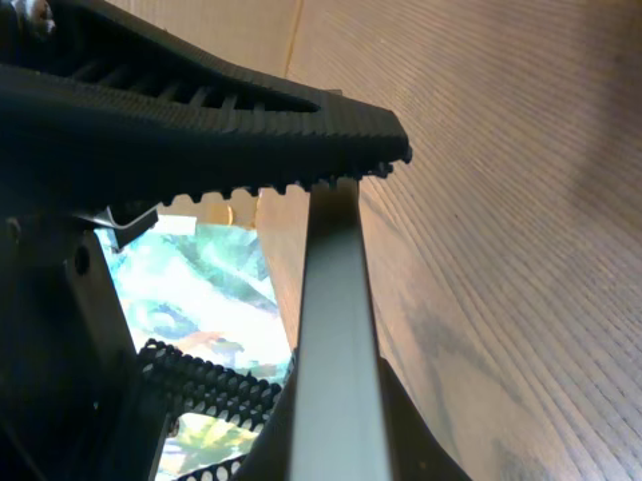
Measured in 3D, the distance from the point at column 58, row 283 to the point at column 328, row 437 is 80 millimeters.
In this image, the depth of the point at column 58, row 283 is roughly 106 millimeters.
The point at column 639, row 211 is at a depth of 164 millimeters.
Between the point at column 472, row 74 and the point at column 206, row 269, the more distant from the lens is the point at column 206, row 269.
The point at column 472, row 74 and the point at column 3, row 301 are 256 millimeters apart.
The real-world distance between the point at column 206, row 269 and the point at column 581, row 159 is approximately 758 millimeters.
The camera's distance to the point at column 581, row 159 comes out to 188 millimeters.
